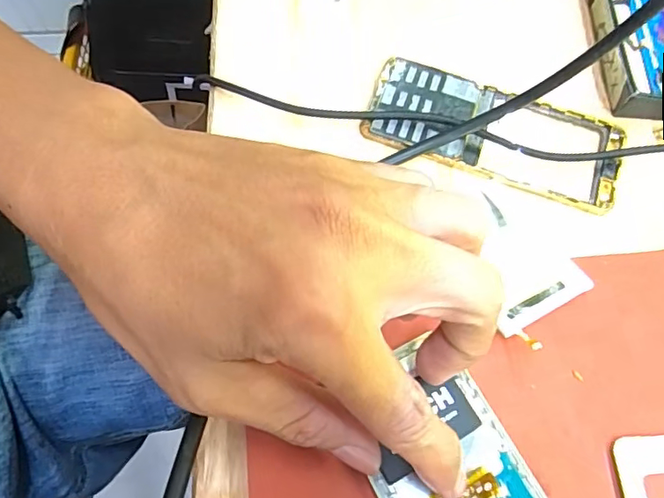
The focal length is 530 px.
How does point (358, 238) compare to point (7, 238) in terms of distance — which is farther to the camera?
point (7, 238)

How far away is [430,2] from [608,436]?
23.4 cm

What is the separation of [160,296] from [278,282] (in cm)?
3.2

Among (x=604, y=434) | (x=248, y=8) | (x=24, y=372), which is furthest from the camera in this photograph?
(x=24, y=372)

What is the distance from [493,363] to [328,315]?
107 mm

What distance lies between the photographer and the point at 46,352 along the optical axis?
0.337 meters

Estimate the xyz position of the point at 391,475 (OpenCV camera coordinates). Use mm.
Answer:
(20, 77, 180)

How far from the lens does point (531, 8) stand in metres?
0.299

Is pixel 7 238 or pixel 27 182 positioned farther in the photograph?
pixel 7 238

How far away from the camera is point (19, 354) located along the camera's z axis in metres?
0.339

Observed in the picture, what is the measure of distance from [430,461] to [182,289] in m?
0.086

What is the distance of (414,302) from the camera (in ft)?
0.482

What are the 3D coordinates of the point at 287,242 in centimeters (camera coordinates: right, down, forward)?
(-1.1, -0.2, 12.9)

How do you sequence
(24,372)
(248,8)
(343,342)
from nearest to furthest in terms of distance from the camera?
1. (343,342)
2. (248,8)
3. (24,372)

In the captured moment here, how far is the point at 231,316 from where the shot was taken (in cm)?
12.7

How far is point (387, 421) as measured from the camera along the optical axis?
0.140 m

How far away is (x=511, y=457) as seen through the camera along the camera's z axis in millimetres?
186

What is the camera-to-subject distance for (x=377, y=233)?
13.8 centimetres

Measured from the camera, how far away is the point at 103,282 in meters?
0.139

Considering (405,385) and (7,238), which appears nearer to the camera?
(405,385)

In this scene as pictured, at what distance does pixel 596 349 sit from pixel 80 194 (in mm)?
193

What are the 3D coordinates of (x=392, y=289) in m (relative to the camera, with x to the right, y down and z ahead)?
(0.016, 0.011, 0.142)
